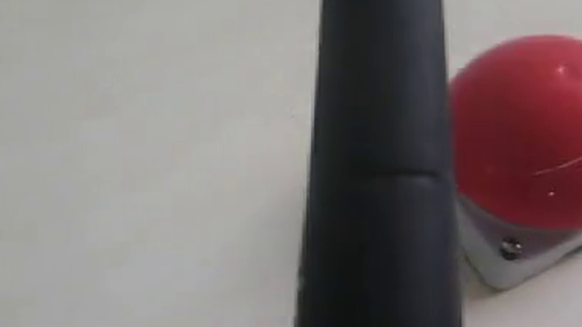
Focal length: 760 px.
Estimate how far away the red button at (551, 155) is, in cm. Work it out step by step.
Real size ≈ 9.2 cm
Opposite edges: (530, 36), (569, 253)
Size in the image = √((569 − 530)² + (253 − 36)²) = 220 px
Distance = focal length × real size / size in the image = 760 × 9.2 / 220 = 31.8 cm
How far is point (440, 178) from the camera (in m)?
0.100
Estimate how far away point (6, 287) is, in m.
0.316
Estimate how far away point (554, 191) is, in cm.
29.9
